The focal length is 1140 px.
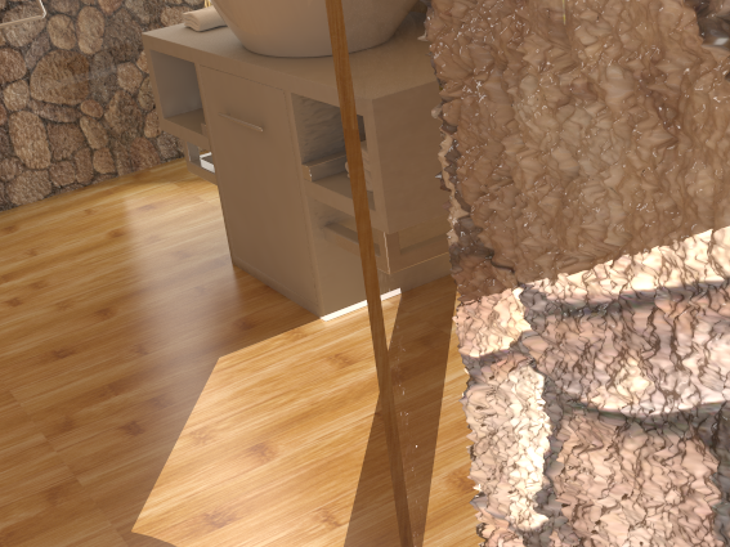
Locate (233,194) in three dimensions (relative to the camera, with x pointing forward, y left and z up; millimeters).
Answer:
(2791, 323, 193)

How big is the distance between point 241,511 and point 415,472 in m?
1.31

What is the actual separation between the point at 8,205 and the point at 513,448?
10.6 feet

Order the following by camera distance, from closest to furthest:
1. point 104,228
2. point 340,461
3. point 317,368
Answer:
1. point 340,461
2. point 317,368
3. point 104,228

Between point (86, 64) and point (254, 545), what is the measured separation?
2175 millimetres

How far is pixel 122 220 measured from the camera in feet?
11.1

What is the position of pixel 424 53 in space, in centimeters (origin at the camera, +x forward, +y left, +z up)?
(53, -3, 10)

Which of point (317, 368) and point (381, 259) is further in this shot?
point (317, 368)

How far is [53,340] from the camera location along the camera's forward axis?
105 inches

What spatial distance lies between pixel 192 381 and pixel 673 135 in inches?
80.6

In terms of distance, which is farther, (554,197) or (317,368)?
(317,368)

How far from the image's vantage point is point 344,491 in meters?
1.95

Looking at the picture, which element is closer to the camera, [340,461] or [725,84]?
[725,84]

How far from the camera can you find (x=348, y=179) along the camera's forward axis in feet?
7.83

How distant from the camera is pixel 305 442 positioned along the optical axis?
211cm

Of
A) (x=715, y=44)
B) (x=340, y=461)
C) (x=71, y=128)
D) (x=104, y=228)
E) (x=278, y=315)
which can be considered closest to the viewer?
(x=715, y=44)

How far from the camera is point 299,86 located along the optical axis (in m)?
2.31

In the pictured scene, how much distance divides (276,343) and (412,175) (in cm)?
195

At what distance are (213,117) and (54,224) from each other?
35.8 inches

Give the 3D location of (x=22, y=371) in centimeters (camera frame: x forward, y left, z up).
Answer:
(253, 77, -22)

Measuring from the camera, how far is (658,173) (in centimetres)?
42

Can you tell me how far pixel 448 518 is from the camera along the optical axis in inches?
25.9

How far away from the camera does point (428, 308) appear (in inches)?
23.7
